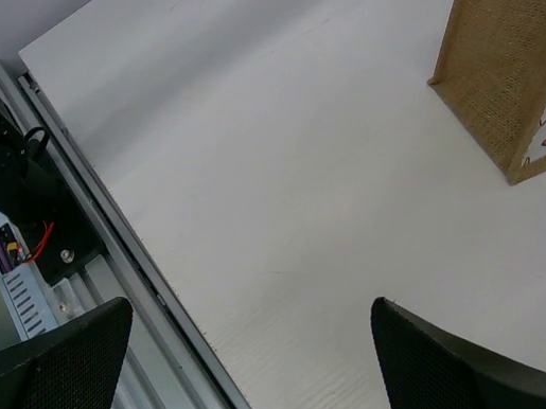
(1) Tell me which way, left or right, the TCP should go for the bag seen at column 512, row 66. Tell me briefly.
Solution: For the bag, it's right.
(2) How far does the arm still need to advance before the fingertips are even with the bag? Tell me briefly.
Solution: About 233 millimeters along the axis.
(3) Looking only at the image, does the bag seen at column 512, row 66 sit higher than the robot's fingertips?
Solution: Yes.
